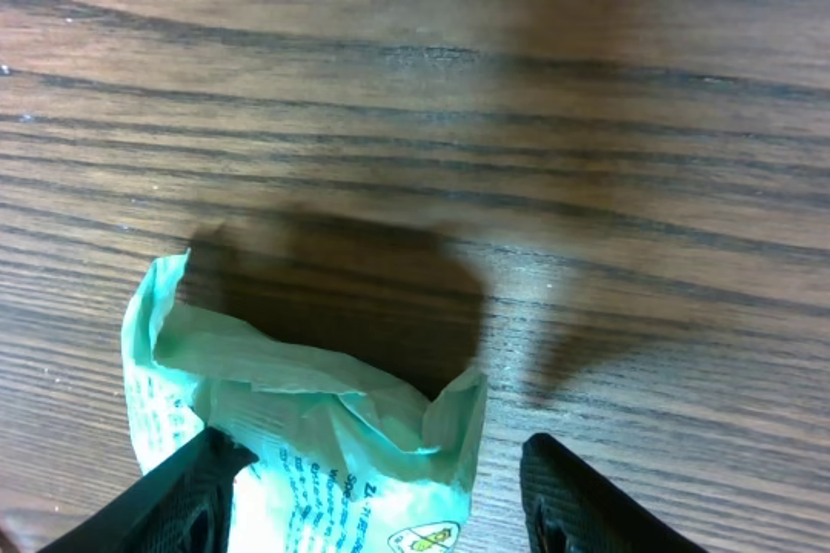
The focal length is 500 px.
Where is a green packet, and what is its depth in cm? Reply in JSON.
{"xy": [354, 486], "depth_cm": 8.4}
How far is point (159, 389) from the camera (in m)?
0.093
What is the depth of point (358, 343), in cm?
10.6
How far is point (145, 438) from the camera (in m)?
0.101
